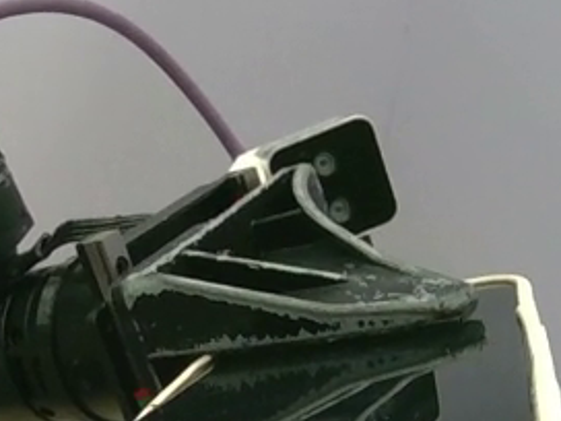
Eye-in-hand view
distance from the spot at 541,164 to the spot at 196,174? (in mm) 300 millimeters.
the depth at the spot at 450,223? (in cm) 92.8 centimeters.
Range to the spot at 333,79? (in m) 0.929 meters.
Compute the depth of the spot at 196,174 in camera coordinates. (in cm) 87.9 centimeters.
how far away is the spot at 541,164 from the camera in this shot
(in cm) 83.4 centimeters.
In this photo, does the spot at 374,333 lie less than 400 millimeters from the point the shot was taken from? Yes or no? Yes.
